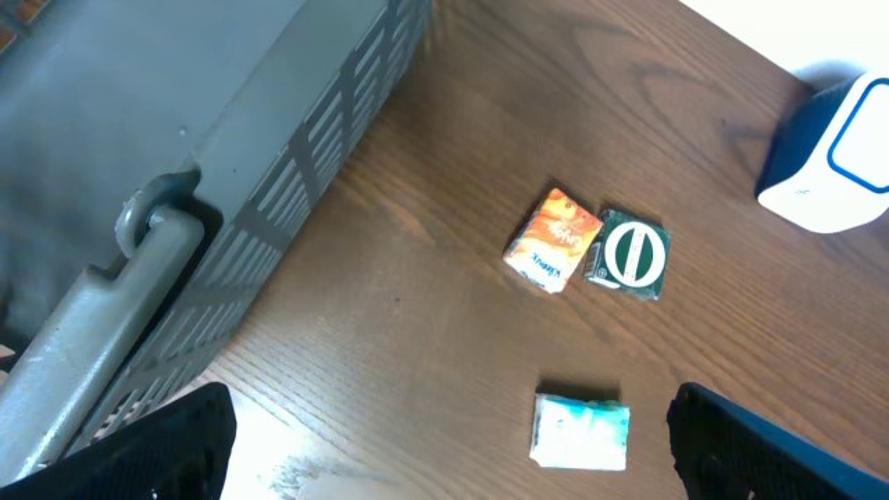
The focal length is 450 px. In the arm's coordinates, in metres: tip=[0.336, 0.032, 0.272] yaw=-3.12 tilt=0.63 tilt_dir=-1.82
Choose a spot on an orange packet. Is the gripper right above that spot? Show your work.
Orange packet: at (547, 249)
Spot straight below the gripper: (380, 343)
Offset right in the picture: about 0.132 m
Offset up in the picture: about 0.076 m
Picture right, in the arm's axes = (cos(yaw), sin(yaw)) = (cos(-3.12), sin(-3.12)) = (-1.000, -0.022)
Picture up, in the arm's axes = (-sin(yaw), cos(yaw)) = (0.022, -1.000)
Move = offset right * picture right + offset up * picture up = 0.132 * (-1.000, -0.022) + 0.076 * (0.022, -1.000) = (-0.130, -0.079) m
New position = tip + move = (0.336, 0.032) + (-0.130, -0.079) = (0.206, -0.047) m
Length of the move = sqrt((-0.130)^2 + (-0.079)^2) = 0.152 m
Lined up (within 0.02 m)? 0.152 >= 0.02, so no
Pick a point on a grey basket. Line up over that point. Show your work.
Grey basket: at (65, 404)
Spot straight below the gripper: (380, 343)
Offset right in the picture: about -0.108 m
Offset up in the picture: about -0.009 m
Picture right, in the arm's axes = (cos(yaw), sin(yaw)) = (cos(-3.12), sin(-3.12)) = (-1.000, -0.022)
Picture up, in the arm's axes = (-sin(yaw), cos(yaw)) = (0.022, -1.000)
Move = offset right * picture right + offset up * picture up = -0.108 * (-1.000, -0.022) + (-0.009) * (0.022, -1.000) = (0.108, 0.011) m
New position = tip + move = (0.336, 0.032) + (0.108, 0.011) = (0.444, 0.043) m
Length of the move = sqrt(0.108^2 + 0.011^2) = 0.109 m
Already lined up (within 0.02 m)? 0.109 >= 0.02, so no
